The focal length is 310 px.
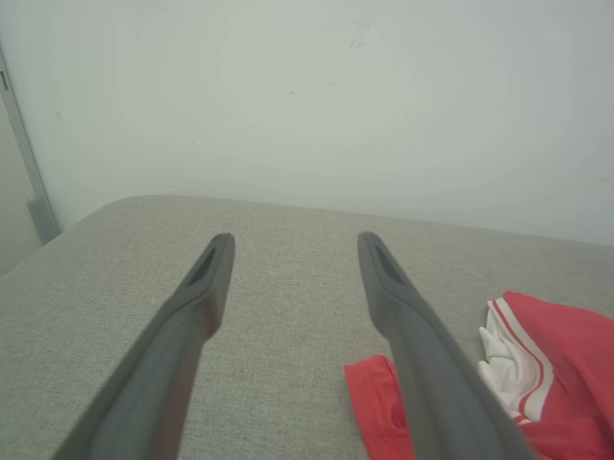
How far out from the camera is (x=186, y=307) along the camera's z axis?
73 millimetres

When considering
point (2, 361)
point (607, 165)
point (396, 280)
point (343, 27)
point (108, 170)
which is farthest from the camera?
point (108, 170)

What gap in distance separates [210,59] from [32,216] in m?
0.585

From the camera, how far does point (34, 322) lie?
0.284 meters

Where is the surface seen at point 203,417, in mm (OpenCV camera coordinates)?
(-74, 135, 226)

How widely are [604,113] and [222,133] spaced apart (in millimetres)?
731

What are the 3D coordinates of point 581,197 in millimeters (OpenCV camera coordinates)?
(569, -68, 632)

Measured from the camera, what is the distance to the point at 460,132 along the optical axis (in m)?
0.593

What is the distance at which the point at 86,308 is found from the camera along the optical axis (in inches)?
11.84

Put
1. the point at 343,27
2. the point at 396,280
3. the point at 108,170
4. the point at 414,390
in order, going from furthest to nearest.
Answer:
the point at 108,170 > the point at 343,27 > the point at 396,280 > the point at 414,390

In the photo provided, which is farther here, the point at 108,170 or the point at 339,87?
the point at 108,170

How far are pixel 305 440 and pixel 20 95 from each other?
86.4cm

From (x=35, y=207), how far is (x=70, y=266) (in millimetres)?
546

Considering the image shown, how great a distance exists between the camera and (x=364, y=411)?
216mm

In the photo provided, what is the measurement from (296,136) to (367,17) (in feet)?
0.787

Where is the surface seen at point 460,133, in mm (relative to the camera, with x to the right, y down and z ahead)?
(294, -186, 593)

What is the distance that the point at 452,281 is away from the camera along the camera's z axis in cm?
36.7

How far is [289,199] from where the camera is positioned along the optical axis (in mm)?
697

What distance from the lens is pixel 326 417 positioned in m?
0.231

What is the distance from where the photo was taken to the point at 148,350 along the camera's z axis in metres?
0.063

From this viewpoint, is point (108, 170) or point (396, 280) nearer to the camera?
point (396, 280)

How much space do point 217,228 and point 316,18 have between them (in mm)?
397
